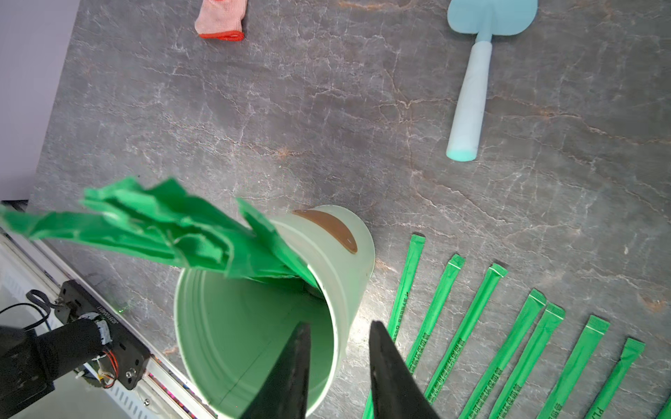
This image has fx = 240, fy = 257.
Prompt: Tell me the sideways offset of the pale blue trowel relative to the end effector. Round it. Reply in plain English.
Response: 5 in right, roughly.

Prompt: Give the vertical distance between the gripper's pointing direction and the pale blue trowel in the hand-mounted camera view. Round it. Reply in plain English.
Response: Approximately 5 in up.

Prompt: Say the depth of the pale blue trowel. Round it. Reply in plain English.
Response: It's 9 in away.

